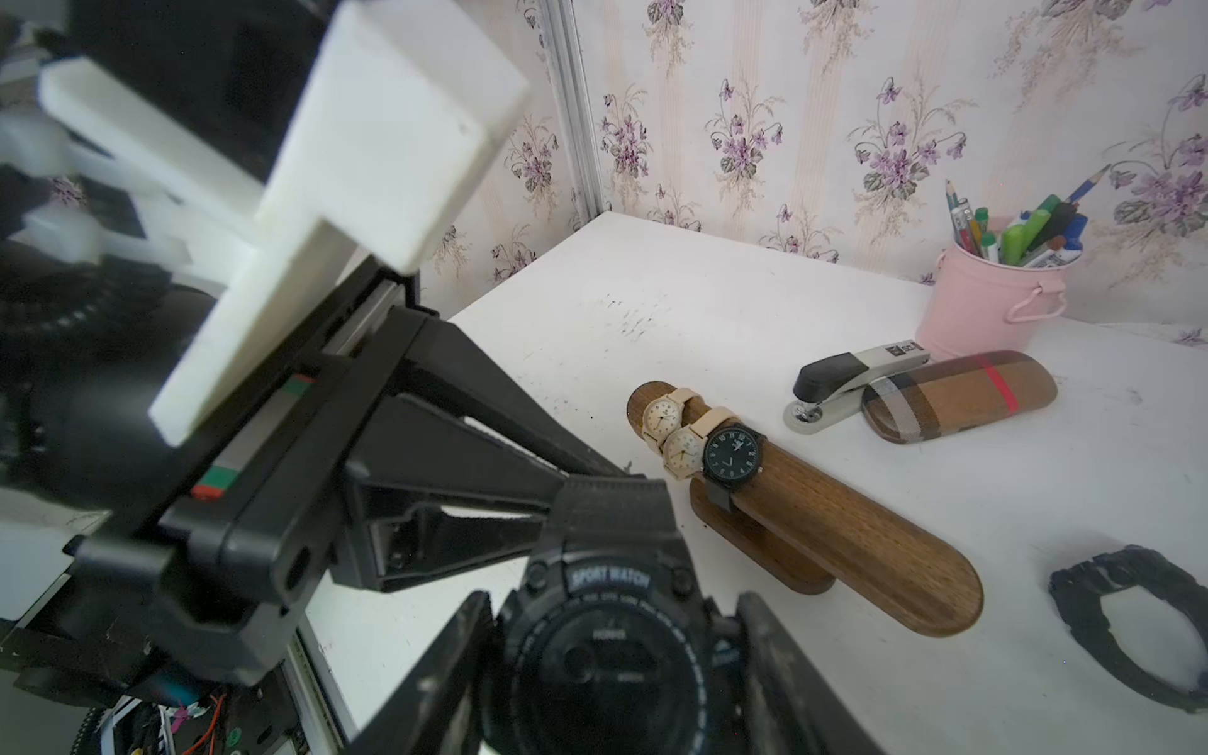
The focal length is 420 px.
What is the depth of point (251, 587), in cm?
7.8
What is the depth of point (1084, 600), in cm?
26.0
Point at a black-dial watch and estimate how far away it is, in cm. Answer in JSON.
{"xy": [736, 444], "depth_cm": 31.1}
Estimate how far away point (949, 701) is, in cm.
26.4
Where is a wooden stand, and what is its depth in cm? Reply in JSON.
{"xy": [807, 528], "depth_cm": 27.3}
